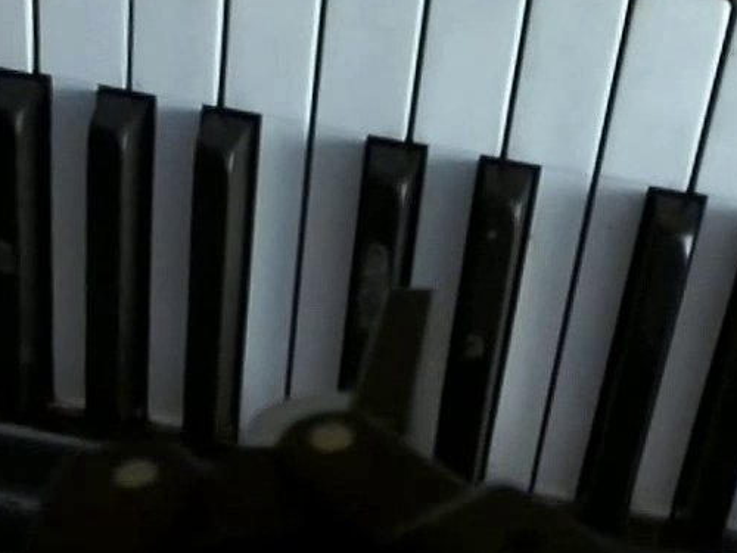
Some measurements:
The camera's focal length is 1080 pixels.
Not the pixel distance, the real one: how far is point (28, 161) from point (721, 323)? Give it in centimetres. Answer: They're about 18.0 centimetres apart.
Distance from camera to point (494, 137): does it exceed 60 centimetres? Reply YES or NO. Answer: NO.
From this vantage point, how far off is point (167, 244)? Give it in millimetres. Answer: The camera is 295 millimetres from point (167, 244).
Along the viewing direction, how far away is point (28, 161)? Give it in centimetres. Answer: Roughly 28.4 centimetres.
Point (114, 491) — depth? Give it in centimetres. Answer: 11.0 centimetres or so.
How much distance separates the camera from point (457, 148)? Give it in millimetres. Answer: It's 266 millimetres away.
